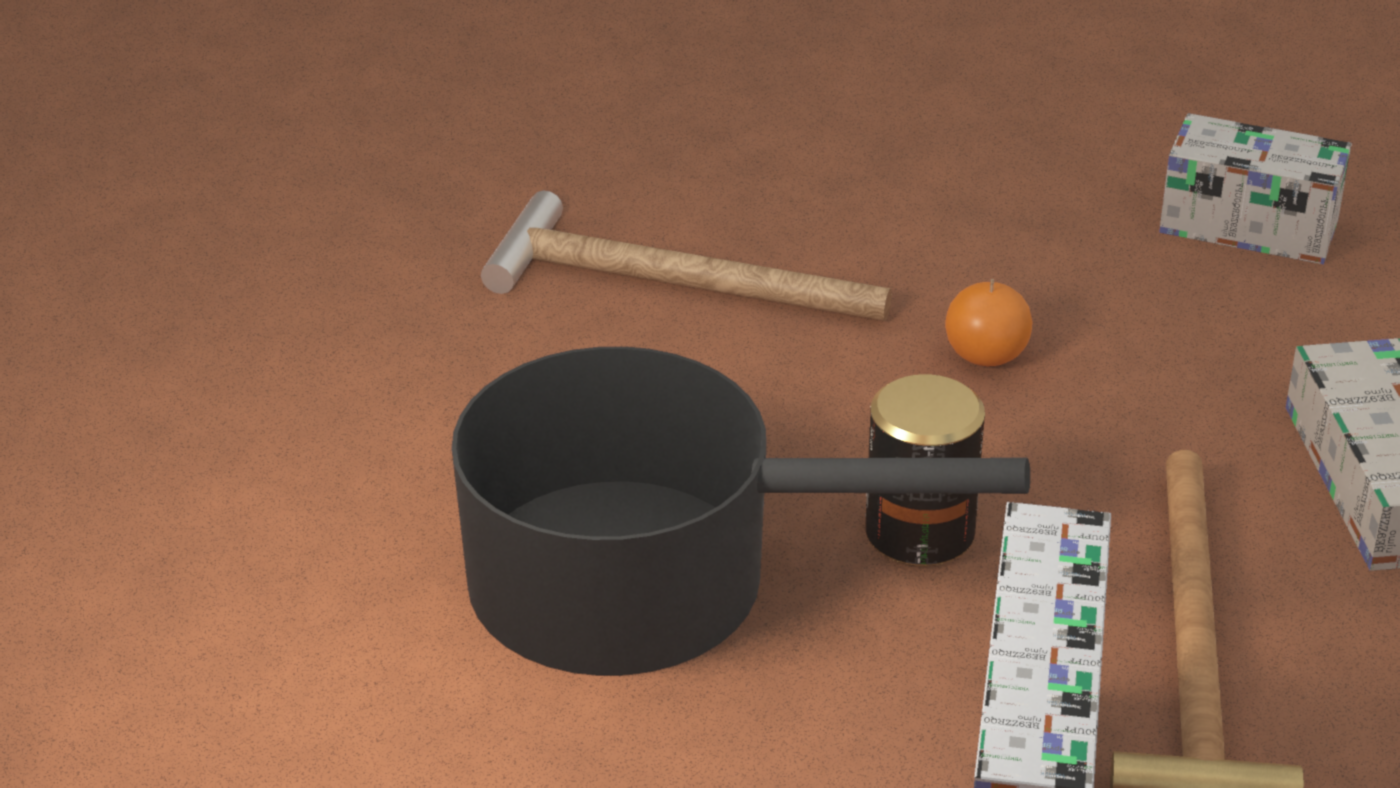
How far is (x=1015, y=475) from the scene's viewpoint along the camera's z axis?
150.3cm

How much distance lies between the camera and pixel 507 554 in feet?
5.028

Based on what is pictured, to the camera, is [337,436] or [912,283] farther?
[912,283]

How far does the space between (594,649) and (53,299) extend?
60.2 centimetres

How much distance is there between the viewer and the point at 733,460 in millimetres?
1653

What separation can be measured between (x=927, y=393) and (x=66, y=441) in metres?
0.616

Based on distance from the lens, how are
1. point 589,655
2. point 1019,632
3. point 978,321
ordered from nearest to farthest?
1. point 1019,632
2. point 589,655
3. point 978,321

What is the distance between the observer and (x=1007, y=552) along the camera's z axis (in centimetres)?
141.7

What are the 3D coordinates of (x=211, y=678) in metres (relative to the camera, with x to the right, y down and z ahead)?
(-0.308, 0.180, 1.567)

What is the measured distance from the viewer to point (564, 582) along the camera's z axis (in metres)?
1.522

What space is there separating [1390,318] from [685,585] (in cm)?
65.5

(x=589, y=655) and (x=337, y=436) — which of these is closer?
(x=589, y=655)

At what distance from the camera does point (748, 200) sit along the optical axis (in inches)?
79.29

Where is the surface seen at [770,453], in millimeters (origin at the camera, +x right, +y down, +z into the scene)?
(50, 42, 1749)

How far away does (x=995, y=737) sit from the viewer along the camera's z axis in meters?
1.298

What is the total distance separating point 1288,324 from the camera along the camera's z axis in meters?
1.872

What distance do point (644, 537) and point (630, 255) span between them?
45.4 cm
